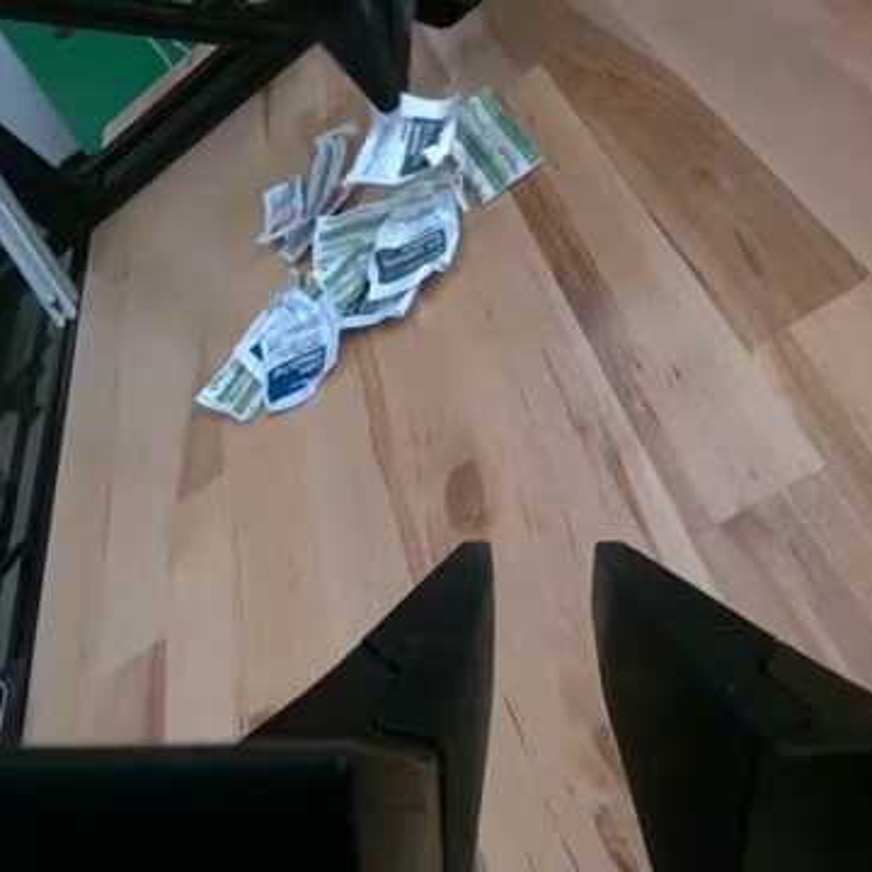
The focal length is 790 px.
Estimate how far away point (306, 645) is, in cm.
29.9
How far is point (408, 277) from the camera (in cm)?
36.6
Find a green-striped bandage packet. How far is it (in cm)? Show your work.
Pixel: (497, 153)
Edges: (460, 164), (517, 122)
Size in the image = sqrt((517 - 460)^2 + (164 - 122)^2) = 71 px
Real size ≈ 3.5 cm
Depth = focal length * real size / size in the image = 790 * 3.5 / 71 = 38.9 cm
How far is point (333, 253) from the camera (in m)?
0.411
